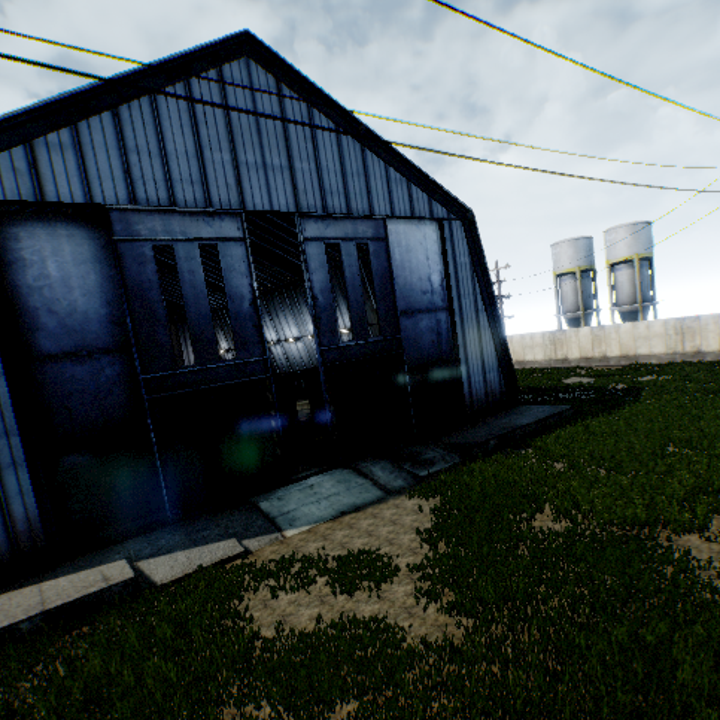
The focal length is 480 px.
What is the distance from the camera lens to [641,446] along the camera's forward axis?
58.3 feet

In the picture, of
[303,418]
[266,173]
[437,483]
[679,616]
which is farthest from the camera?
[303,418]

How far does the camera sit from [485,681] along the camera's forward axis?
7214 mm

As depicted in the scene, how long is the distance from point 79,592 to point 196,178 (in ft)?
44.5

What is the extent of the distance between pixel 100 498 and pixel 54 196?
9461 millimetres

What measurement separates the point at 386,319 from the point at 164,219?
9985 mm

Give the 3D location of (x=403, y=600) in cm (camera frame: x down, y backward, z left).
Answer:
(548, -1045, -99)

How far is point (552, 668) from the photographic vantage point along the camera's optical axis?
283 inches

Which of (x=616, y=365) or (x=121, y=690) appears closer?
(x=121, y=690)

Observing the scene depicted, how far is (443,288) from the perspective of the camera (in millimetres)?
24613

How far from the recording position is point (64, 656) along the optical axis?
9.84 m

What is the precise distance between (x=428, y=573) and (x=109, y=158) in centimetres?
1572

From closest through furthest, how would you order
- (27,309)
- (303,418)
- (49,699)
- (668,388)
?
1. (49,699)
2. (27,309)
3. (668,388)
4. (303,418)

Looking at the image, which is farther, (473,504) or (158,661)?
(473,504)

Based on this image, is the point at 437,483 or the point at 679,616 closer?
the point at 679,616

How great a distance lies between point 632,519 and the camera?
468 inches

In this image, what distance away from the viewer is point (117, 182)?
15.9m

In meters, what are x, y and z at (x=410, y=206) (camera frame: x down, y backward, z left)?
(-7.30, -23.54, -2.47)

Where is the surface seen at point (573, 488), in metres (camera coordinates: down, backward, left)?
(4.01, -14.43, -6.63)

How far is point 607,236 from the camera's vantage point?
155 ft

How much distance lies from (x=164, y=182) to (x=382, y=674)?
52.8 feet

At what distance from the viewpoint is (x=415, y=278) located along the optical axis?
77.0ft

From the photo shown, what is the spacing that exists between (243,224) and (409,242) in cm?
845
